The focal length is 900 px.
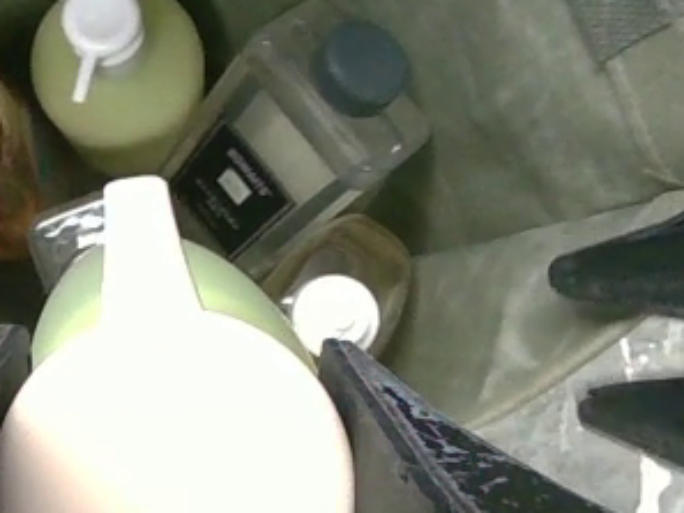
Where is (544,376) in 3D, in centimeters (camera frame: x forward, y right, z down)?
(23.9, 5.0, 3.0)

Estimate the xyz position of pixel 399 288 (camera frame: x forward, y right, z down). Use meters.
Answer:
(0.357, 0.021, 0.012)

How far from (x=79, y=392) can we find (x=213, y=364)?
1.8 cm

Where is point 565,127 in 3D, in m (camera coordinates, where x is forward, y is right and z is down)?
(0.268, 0.062, -0.037)

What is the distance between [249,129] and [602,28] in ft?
0.550

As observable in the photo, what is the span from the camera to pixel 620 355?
52.8cm

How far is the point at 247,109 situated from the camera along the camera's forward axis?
36.3 centimetres

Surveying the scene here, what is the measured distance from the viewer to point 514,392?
0.246 meters

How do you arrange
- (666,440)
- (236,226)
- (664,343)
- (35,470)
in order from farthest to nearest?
(664,343) → (236,226) → (666,440) → (35,470)

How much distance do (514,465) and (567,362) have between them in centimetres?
14.0

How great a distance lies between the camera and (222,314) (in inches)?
5.10

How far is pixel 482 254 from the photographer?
33.0 centimetres

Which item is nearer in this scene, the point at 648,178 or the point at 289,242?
the point at 648,178

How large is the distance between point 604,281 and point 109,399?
13.1cm

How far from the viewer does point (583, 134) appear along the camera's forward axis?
10.32 inches

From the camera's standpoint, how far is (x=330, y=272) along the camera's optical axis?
0.344 metres

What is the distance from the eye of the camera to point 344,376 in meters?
0.135

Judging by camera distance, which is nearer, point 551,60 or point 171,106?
point 551,60

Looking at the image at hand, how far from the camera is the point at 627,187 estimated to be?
260mm

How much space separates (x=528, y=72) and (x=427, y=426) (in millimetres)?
181

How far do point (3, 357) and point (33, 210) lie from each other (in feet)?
0.915

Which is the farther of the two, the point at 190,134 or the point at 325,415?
the point at 190,134

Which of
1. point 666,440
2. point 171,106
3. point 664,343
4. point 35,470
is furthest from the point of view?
point 664,343
